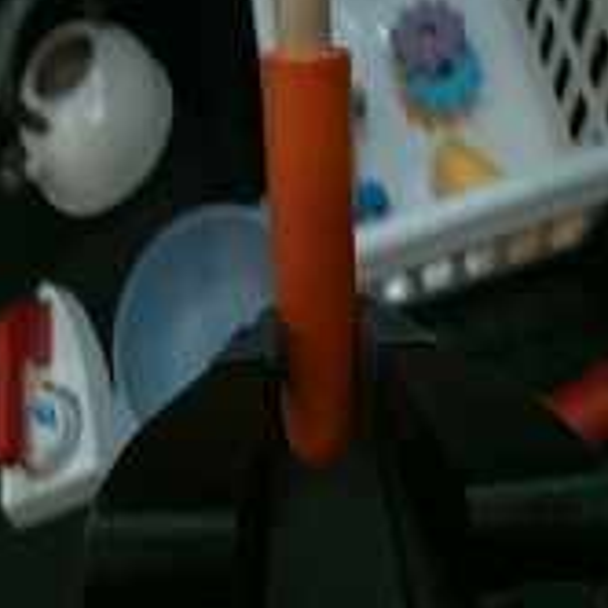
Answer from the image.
Input: how far is point [459, 93] from point [42, 529] in real life
Tell me briefly.
Output: The straight-line distance between point [42, 529] and point [459, 93] is 351 mm.
Input: I'd like the distance from the camera to point [437, 71]. Tell me briefly.
Output: From the lens, point [437, 71] is about 397 mm away.
Input: depth of point [42, 529]
Tell me briefly.
Output: The image puts point [42, 529] at a depth of 371 mm.
Input: Point [573, 261] is less than 500 mm from camera, true?
Output: yes
Input: For this image, determine the depth of point [459, 93]. Tell me briefly.
Output: The depth of point [459, 93] is 389 mm.
Input: Which one is deeper in the image, point [554, 360] or point [67, 122]? Tell me briefly.
Output: For point [67, 122] versus point [554, 360], the deeper object is point [67, 122].
